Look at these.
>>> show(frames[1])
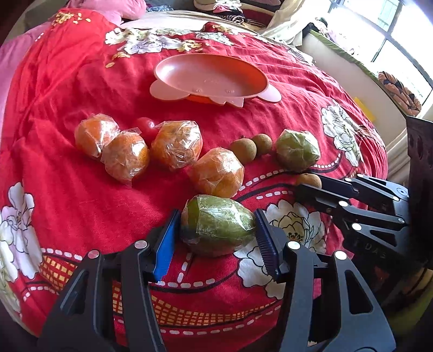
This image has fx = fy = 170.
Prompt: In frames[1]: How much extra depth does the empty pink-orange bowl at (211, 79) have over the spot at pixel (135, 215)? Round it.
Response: Approximately 11cm.

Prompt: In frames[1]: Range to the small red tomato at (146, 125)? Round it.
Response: 13cm, roughly.

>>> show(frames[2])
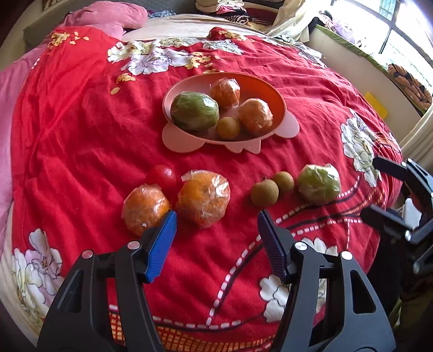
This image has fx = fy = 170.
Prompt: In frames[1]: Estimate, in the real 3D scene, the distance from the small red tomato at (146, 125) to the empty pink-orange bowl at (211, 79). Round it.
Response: That's roughly 14cm.

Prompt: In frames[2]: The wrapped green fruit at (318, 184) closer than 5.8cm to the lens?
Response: no

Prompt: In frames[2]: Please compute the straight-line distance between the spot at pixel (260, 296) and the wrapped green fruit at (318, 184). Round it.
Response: About 11cm.

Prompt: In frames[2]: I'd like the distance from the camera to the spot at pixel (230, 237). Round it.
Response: It's 13cm away.

